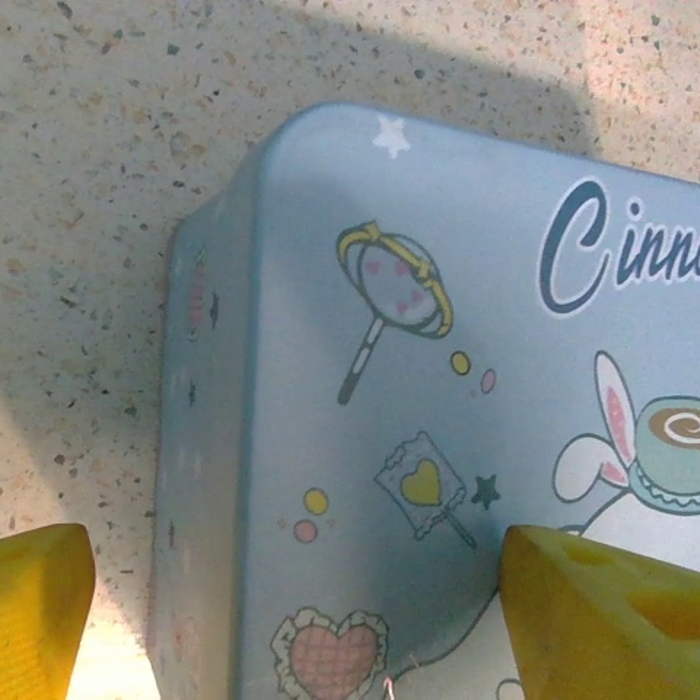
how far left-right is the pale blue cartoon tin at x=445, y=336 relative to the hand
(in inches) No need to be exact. Right 1 in.
